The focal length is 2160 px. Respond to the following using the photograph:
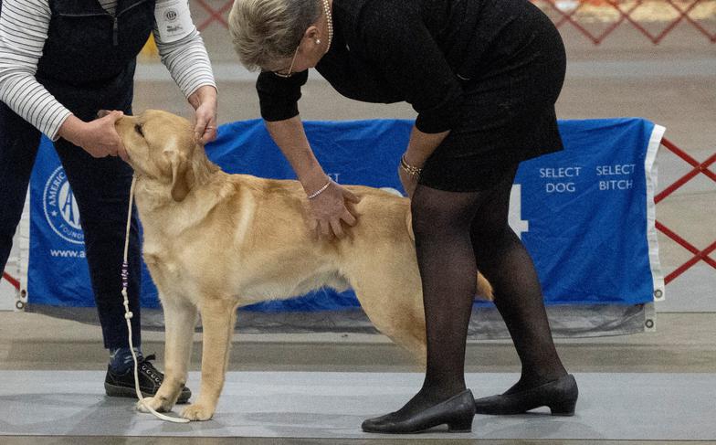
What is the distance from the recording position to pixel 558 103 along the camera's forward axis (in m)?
18.0

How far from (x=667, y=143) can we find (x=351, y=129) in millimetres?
1247

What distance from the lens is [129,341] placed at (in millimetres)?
6410

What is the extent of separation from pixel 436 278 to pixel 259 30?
2.99ft

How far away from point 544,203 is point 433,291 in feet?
8.20

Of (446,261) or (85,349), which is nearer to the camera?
(446,261)

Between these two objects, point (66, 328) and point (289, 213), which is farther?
point (66, 328)

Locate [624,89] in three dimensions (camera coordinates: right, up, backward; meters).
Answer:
(2.38, 1.19, -19.36)

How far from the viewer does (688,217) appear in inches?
437

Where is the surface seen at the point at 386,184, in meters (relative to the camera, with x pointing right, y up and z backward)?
(0.10, 0.14, -7.80)

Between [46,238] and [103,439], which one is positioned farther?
[46,238]

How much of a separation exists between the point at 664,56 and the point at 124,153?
19.0 metres

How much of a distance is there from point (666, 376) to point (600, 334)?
104 cm

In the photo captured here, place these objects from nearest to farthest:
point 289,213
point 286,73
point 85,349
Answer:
point 286,73 → point 289,213 → point 85,349

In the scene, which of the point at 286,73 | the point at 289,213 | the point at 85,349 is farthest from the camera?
the point at 85,349

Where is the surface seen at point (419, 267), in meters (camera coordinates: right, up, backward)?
(0.15, -0.11, -5.43)

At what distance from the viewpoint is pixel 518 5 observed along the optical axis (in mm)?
5152

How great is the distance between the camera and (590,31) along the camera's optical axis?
28.2 meters

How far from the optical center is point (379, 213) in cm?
582

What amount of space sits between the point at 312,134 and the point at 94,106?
187 cm

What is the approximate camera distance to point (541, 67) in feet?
16.9

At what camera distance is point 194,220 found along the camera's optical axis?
5766mm

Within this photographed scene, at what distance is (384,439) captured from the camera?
550 centimetres
